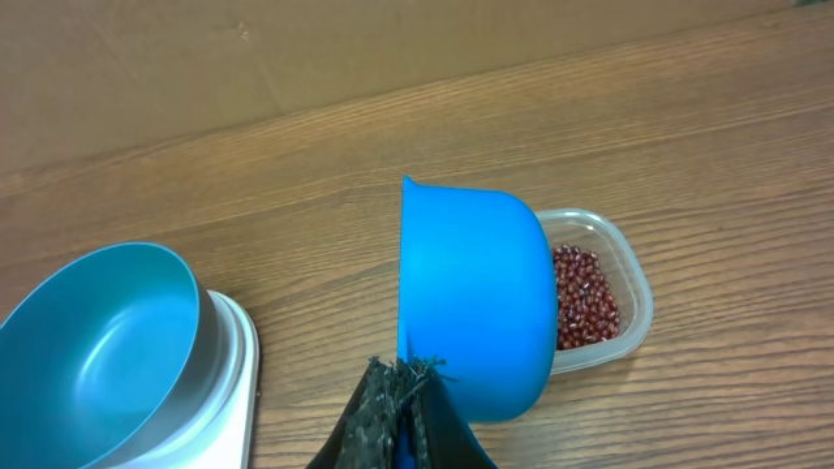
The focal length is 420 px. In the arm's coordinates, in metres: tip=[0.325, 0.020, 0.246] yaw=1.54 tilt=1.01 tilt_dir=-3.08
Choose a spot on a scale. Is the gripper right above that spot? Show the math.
Scale: pixel (210, 442)
Where the gripper would land: (465, 467)
Offset right in the image ≈ -0.192 m
Offset up in the image ≈ 0.015 m
Image right, in the arm's axes = (cos(yaw), sin(yaw)) = (cos(1.54), sin(1.54)) = (0.031, 1.000)
Image up, in the arm's axes = (-sin(yaw), cos(yaw)) = (-1.000, 0.031)
Move = offset right · image right + offset up · image up = -0.192 · (0.031, 1.000) + 0.015 · (-1.000, 0.031) = (-0.021, -0.192) m
Goal = tip + move = (0.325, 0.020) + (-0.021, -0.192) = (0.304, -0.172) m
Length of the move = √((-0.021)² + (-0.192)²) = 0.193 m
Lined up (within 0.02 m)? 0.193 ≥ 0.02, so no
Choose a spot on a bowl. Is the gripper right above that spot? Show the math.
Bowl: pixel (577, 227)
Where the gripper would land: (465, 467)
Offset right in the image ≈ 0.098 m
Offset up in the image ≈ 0.159 m
Image right, in the arm's axes = (cos(yaw), sin(yaw)) = (cos(1.54), sin(1.54)) = (0.031, 1.000)
Image up, in the arm's axes = (-sin(yaw), cos(yaw)) = (-1.000, 0.031)
Move = offset right · image right + offset up · image up = 0.098 · (0.031, 1.000) + 0.159 · (-1.000, 0.031) = (-0.156, 0.103) m
Goal = tip + move = (0.325, 0.020) + (-0.156, 0.103) = (0.169, 0.123) m
Length of the move = √((-0.156)² + 0.103²) = 0.187 m
Lined up (within 0.02 m)? 0.187 ≥ 0.02, so no
